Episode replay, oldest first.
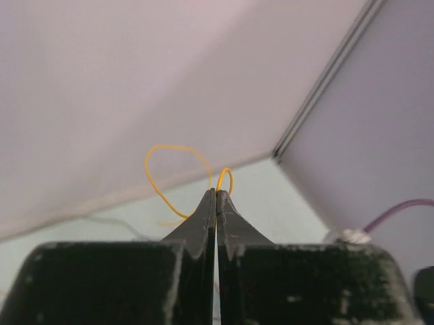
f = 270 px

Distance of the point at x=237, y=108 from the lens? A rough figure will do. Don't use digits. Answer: Six hundred eighty-one millimetres.
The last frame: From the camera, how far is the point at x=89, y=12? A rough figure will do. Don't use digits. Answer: Three hundred forty millimetres.
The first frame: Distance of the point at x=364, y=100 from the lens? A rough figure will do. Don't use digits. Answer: Seven hundred seven millimetres.
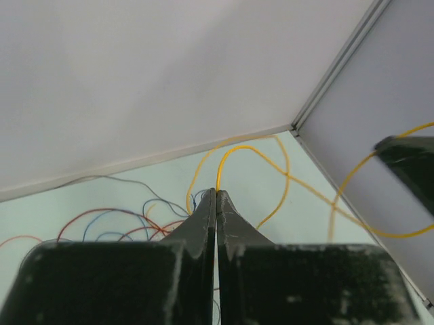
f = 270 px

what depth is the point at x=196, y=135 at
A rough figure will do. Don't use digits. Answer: Seven hundred fifty-eight millimetres.
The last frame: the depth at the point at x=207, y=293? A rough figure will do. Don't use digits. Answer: Sixty-one millimetres.
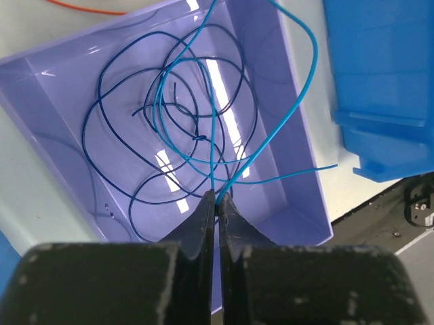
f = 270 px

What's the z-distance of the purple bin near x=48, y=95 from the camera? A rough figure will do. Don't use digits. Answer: One hundred ninety-two millimetres.
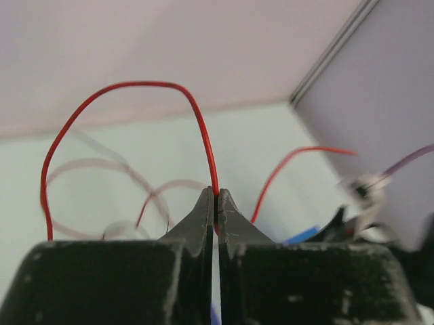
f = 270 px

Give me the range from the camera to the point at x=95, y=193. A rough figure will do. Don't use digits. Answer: Five hundred twenty-seven millimetres.
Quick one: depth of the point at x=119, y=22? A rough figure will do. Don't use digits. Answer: Four hundred forty-six millimetres.
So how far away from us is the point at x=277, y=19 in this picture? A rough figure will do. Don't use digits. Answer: Six hundred four millimetres.
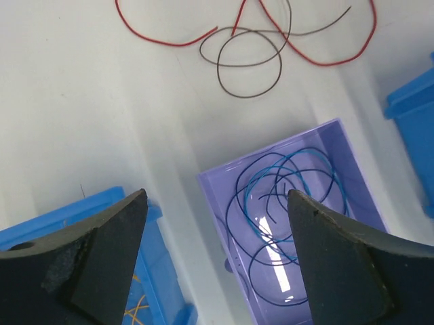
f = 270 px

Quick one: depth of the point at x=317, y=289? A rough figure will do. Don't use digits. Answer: One hundred six millimetres.
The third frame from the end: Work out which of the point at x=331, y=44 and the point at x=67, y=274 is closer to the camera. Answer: The point at x=67, y=274.
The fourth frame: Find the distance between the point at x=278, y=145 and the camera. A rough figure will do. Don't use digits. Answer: Seven hundred ninety-two millimetres.
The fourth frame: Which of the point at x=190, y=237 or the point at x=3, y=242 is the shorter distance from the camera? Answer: The point at x=190, y=237.
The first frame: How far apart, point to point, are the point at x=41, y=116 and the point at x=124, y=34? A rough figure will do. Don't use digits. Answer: One hundred eighty-six millimetres.
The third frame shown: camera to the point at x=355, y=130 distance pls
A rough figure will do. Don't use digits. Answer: Two hundred seventy-three millimetres.
